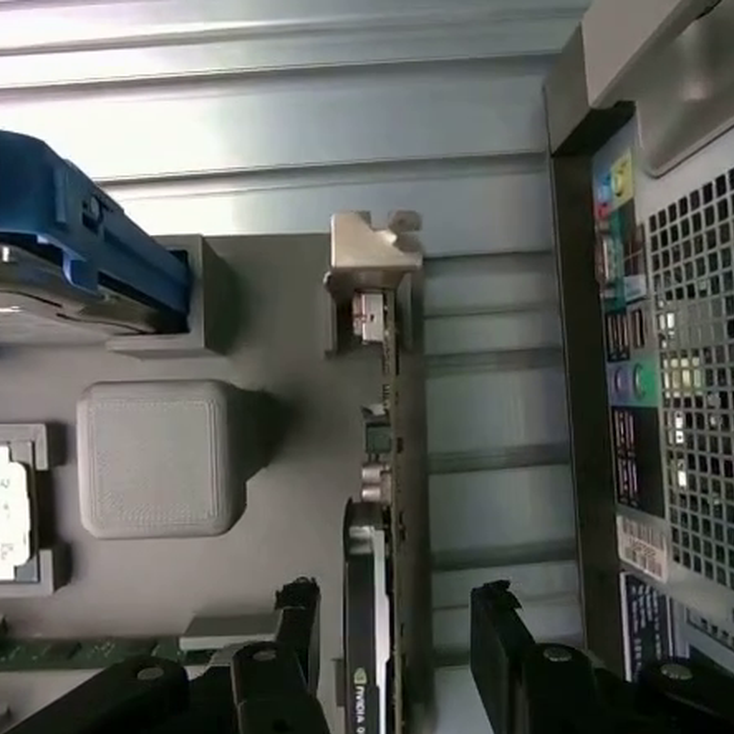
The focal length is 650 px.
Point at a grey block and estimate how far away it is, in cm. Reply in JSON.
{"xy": [169, 448], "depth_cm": 11.7}
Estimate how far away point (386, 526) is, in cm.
18.5
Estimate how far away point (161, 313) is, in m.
0.202
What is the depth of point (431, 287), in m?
0.265
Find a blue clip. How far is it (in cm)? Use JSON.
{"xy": [19, 189], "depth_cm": 10.3}
